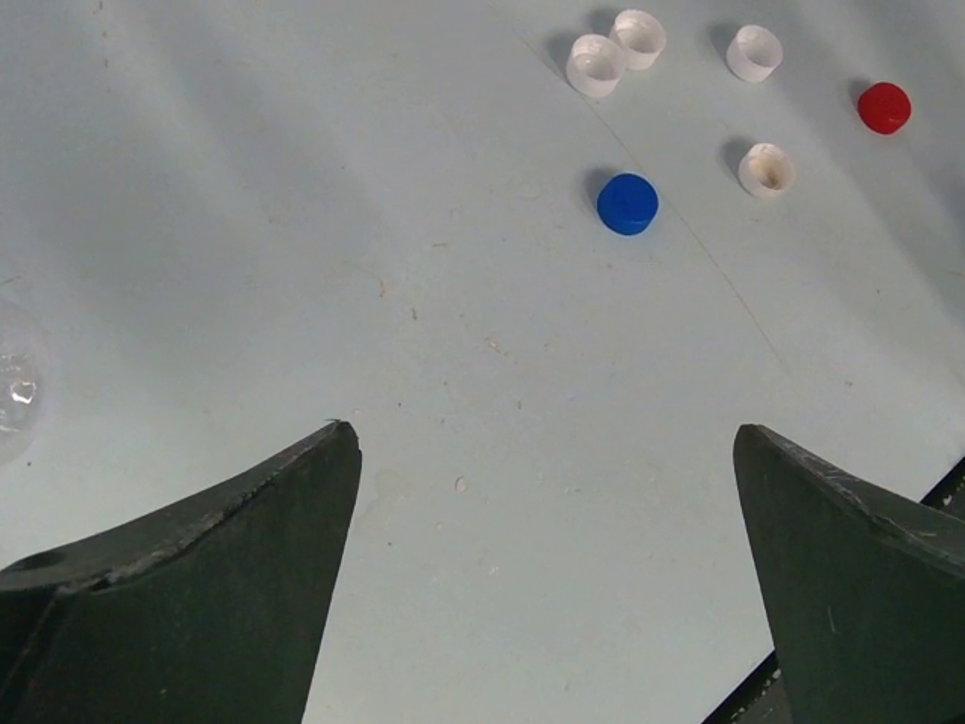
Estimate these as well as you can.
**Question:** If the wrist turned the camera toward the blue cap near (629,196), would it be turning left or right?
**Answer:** right

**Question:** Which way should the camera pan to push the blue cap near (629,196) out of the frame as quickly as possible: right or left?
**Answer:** left

